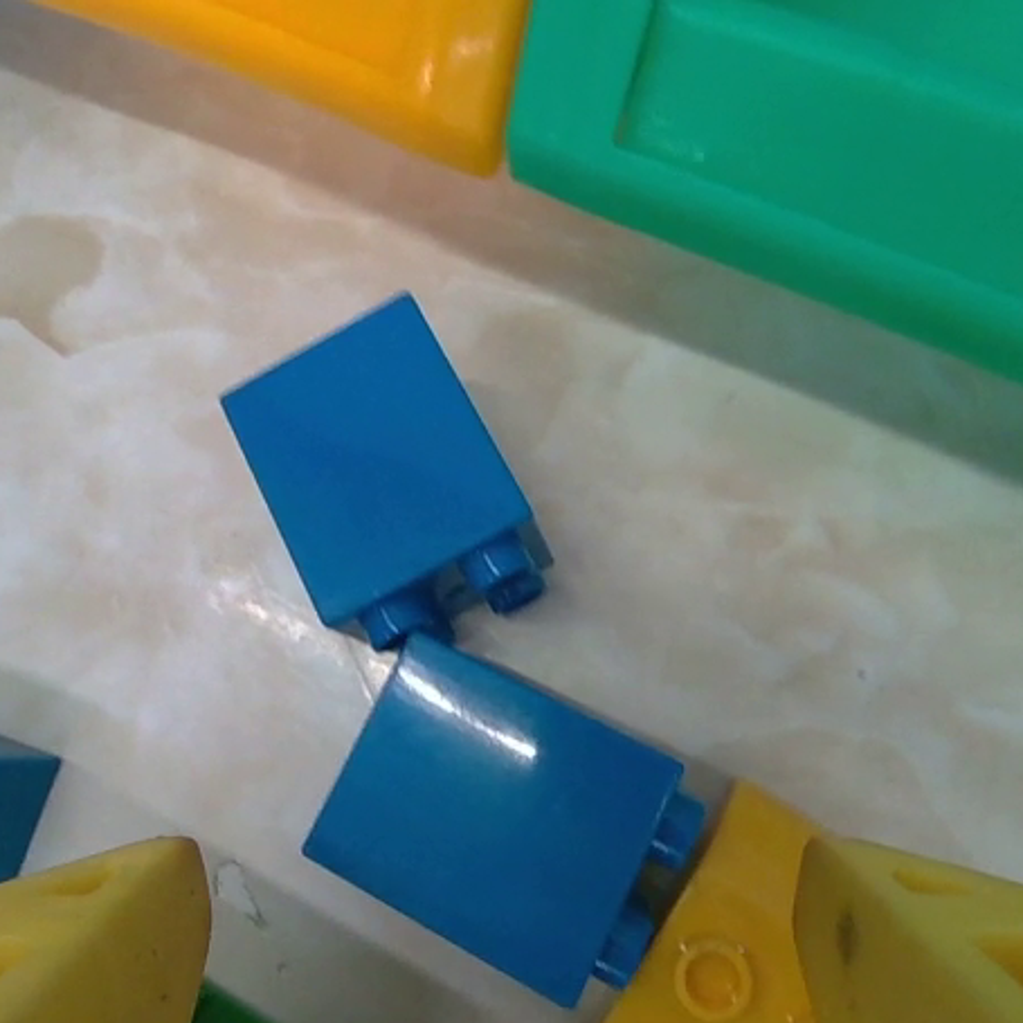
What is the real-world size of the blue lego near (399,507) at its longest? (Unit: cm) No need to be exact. 5 cm.
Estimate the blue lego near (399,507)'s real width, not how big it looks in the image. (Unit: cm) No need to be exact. 3 cm.
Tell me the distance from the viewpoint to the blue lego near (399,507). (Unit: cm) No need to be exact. 12 cm.
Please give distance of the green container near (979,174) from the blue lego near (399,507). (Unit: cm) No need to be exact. 8 cm.
